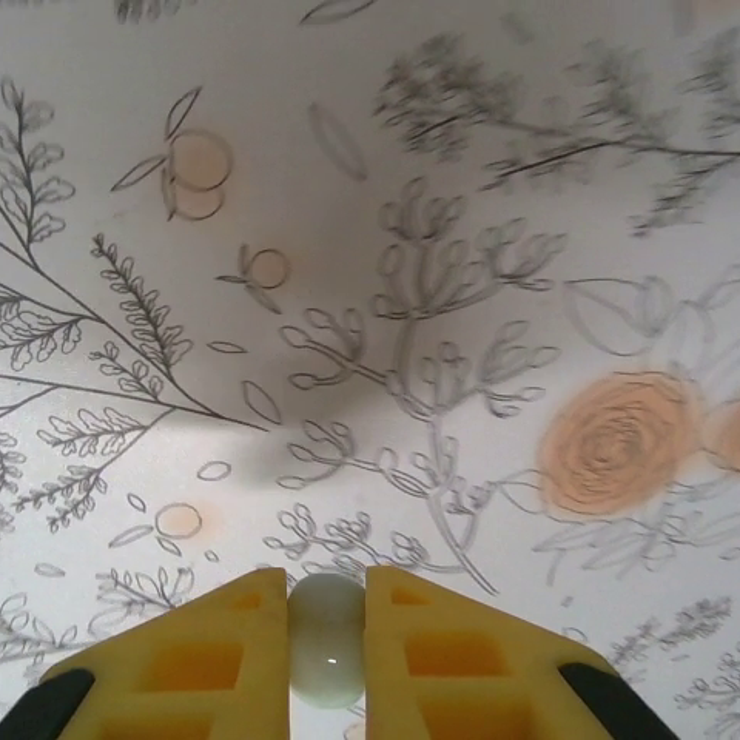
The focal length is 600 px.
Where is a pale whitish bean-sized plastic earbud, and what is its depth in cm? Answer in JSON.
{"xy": [327, 605], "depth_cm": 8.6}
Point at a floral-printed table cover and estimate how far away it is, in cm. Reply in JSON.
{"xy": [207, 292], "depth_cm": 10.2}
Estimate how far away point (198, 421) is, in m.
0.112
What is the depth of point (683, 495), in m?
0.146
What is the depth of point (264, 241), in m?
0.100
